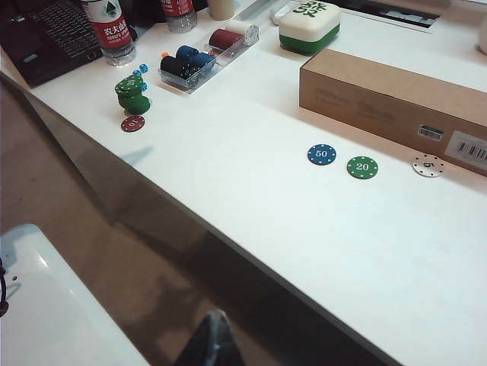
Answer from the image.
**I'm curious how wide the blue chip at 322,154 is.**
4 centimetres.

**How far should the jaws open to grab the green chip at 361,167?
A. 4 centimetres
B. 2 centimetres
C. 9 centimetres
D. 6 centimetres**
A. 4 centimetres

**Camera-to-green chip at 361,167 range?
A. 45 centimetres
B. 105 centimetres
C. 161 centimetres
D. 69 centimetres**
A. 45 centimetres

